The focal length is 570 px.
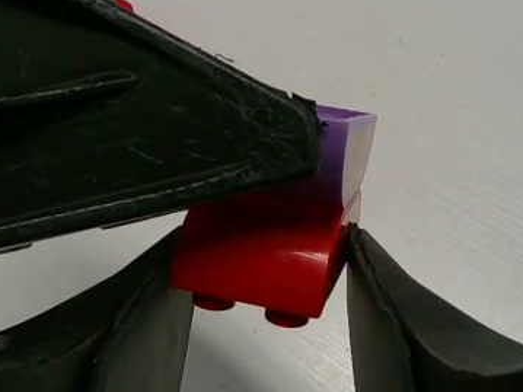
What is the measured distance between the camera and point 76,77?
0.102m

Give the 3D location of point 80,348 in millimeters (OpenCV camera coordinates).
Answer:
(-23, 20, 75)

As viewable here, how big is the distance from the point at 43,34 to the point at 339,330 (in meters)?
0.289

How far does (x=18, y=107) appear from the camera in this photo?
0.101 meters

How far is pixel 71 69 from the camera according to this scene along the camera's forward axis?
102 mm

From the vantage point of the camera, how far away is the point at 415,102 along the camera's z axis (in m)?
0.430

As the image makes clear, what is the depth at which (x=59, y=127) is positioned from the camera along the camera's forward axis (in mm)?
103

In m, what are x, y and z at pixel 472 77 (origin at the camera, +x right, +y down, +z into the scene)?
(0.165, -0.092, 0.432)

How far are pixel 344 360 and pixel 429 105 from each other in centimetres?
20.2

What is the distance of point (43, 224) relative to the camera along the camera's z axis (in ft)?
0.323

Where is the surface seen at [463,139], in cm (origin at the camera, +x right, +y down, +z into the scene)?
(14.7, -4.1, 40.6)

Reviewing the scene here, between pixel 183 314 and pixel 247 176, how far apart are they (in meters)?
0.050

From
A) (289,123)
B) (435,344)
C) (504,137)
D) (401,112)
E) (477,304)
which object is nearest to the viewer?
(435,344)

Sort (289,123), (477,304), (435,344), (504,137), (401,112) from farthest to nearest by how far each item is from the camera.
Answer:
(401,112) → (504,137) → (477,304) → (289,123) → (435,344)

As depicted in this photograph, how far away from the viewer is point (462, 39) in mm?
453

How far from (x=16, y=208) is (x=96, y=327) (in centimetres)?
3.1

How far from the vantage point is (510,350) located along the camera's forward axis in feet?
0.239

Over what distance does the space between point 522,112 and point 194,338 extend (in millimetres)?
283

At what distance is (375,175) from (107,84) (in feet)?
1.059

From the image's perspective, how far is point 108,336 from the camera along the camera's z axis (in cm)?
8.3

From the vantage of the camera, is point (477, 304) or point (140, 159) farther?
point (477, 304)

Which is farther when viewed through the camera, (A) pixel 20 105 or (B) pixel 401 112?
(B) pixel 401 112
